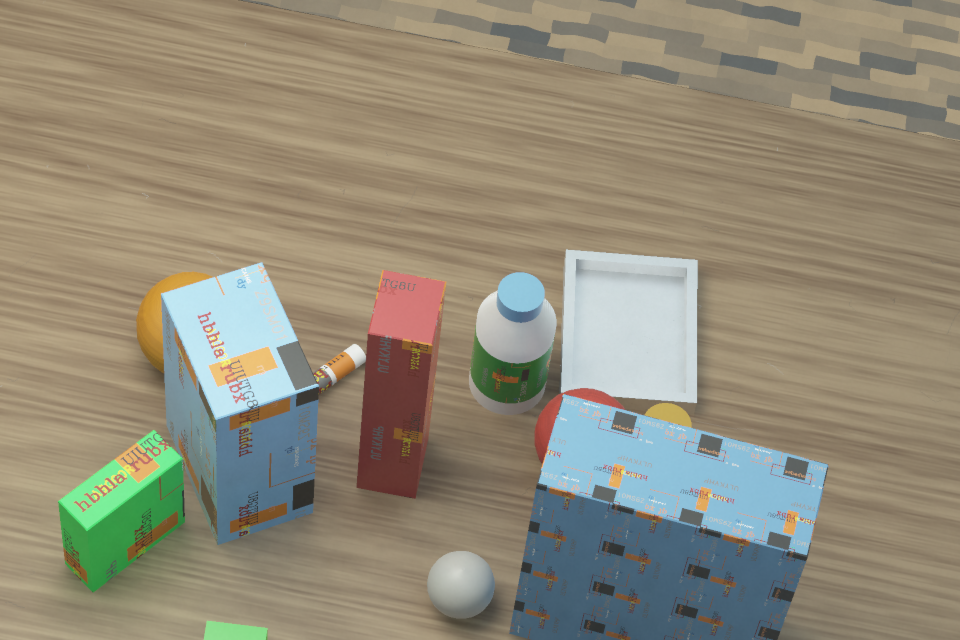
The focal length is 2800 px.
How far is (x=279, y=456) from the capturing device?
5.669 feet

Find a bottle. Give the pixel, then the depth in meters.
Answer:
[512,346], 1.793 meters

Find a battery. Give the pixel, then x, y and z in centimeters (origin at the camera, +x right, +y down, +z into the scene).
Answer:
(339, 367), at (-9.3, 3.1, 185.5)

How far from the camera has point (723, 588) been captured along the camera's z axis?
5.421 ft

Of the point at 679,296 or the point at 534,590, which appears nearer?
the point at 534,590

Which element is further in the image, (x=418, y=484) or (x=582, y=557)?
(x=418, y=484)

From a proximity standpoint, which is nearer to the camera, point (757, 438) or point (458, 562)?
point (458, 562)

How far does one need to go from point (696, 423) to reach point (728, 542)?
26.7 centimetres

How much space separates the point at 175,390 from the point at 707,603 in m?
0.362

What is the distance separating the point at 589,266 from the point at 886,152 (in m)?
0.244

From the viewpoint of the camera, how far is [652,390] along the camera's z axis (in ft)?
6.107

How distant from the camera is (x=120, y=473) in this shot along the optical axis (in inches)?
67.70

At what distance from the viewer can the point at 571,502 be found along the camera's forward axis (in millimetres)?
1616

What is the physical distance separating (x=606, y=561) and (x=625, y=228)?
0.354 meters

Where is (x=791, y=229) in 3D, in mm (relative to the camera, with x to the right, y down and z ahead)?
(218, -63, 1958)

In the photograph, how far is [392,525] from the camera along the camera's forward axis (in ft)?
5.936

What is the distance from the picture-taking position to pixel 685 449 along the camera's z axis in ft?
5.343

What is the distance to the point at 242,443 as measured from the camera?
169.5 cm

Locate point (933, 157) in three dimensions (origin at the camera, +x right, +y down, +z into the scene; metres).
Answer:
(0.324, -0.116, 2.001)
